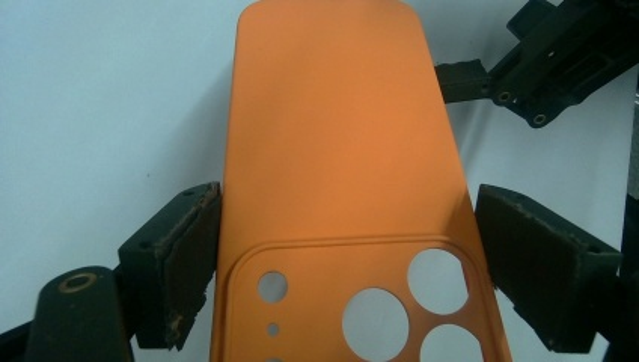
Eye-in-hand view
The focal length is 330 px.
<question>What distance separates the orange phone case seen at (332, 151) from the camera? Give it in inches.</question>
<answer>3.8</answer>
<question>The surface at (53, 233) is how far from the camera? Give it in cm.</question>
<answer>16.0</answer>
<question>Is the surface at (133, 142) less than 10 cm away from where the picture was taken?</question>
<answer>No.</answer>
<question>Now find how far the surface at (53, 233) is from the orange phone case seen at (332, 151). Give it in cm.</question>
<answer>15.4</answer>
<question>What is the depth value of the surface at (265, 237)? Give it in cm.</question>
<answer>8.6</answer>
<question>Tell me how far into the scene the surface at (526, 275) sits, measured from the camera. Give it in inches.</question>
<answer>2.9</answer>
